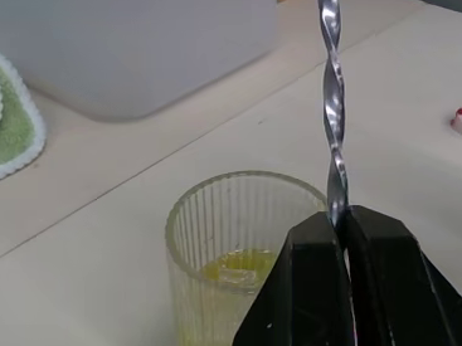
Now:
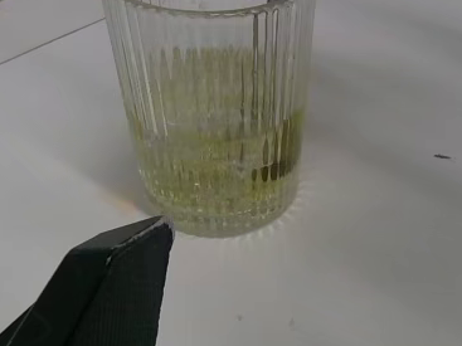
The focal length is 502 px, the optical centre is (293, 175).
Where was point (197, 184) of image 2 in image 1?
out of view
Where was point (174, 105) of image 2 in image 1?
[222, 331]
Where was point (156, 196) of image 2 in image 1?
out of view
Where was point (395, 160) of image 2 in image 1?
hidden
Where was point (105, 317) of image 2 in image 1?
on the gripper
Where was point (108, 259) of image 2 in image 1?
on the gripper
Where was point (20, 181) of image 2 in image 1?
out of view
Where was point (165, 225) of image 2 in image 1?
on the gripper
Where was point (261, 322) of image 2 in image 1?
out of view
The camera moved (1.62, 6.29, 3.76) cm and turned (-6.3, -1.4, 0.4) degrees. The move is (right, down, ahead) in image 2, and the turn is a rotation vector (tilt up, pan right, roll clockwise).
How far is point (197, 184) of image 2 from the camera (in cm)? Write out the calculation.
Match in image 1: out of view, so can't triangulate
Depth ≈ 18.5 cm
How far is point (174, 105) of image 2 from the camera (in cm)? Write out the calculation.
Match in image 1: (222, 331)
Lens distortion: small
Corrected for the turn = (222, 331) rotated by (6.3, 1.4, -0.4) degrees = (237, 272)
Parallax in y = 272 − 105 = 167 px
Pixels from centre = 272 − 175 = 97 px
Depth = (focal length × move down − pixels from centre × move ahead) / parallax = (502 × 6.29 − 97 × 3.76) / 167 = (3157.58 − 364.72) / 167 = 2792.86 / 167 = 16.7 cm
